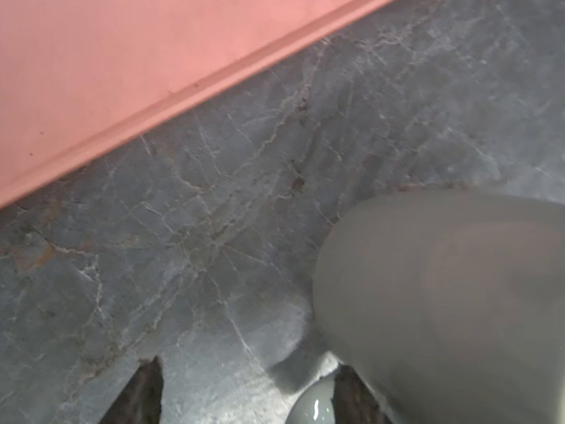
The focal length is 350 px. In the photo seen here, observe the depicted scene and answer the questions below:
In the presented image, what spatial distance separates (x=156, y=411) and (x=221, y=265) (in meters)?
0.07

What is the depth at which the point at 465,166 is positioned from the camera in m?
0.17

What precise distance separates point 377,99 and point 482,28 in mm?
62

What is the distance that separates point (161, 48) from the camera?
0.14m

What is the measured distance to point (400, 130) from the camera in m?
0.17

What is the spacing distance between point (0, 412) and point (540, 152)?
263 millimetres

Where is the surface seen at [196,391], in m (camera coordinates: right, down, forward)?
(-0.038, 0.071, 0.153)

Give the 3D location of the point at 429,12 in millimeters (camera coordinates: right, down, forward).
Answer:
(70, -90, 168)

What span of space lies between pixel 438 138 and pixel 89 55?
16.2cm

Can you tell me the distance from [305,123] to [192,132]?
0.05 m

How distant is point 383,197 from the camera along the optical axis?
0.17m

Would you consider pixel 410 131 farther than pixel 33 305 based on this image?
Yes

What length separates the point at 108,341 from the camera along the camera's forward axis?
146 mm

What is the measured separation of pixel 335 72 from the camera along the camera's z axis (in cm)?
16.1

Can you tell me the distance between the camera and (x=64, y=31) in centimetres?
13.7

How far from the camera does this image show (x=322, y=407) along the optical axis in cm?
15.8

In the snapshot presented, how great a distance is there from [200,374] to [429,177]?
0.432 ft

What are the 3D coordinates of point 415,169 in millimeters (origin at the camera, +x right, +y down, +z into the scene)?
(61, -19, 168)

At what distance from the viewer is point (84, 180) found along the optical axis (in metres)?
0.14

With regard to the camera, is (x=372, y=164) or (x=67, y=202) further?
(x=372, y=164)

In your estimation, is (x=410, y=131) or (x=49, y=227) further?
(x=410, y=131)
